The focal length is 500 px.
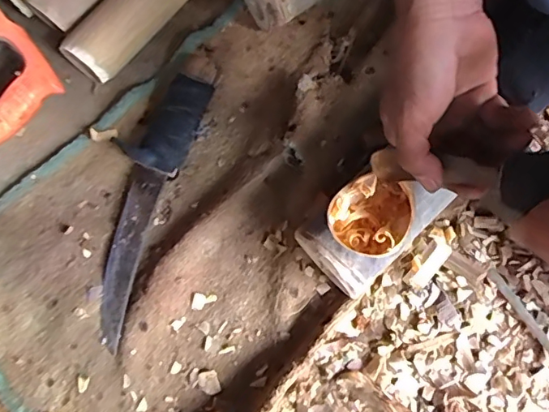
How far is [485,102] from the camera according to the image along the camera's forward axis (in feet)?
1.161

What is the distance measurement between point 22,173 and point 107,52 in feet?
0.499

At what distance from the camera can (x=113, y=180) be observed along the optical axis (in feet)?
1.740

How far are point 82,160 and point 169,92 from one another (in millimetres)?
114

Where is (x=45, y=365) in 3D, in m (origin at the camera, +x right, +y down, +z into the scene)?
(-0.205, 0.145, 0.479)

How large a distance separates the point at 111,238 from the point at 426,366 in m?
0.324

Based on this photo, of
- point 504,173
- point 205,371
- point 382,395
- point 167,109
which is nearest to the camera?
point 504,173

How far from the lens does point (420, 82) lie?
0.315 m

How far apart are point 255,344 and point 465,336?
19.2 centimetres

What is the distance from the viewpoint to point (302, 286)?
47.0 cm

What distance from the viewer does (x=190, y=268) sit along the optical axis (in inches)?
19.11

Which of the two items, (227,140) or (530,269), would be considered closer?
(530,269)

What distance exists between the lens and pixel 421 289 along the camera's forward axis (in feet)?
1.498

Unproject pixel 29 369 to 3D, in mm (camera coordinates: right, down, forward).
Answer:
(-219, 148, 480)

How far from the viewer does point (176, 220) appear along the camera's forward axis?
20.11 inches

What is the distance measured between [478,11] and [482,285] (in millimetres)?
244

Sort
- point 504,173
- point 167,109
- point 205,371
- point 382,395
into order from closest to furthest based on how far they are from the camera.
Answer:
point 504,173 → point 382,395 → point 205,371 → point 167,109

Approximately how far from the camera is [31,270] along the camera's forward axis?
1.673 feet

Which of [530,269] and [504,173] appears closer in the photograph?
[504,173]

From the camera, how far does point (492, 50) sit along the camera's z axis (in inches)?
13.15

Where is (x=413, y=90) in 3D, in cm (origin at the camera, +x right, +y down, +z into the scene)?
(9.0, -7.4, 31.7)

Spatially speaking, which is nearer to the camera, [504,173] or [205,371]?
[504,173]

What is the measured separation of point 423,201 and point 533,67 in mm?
145
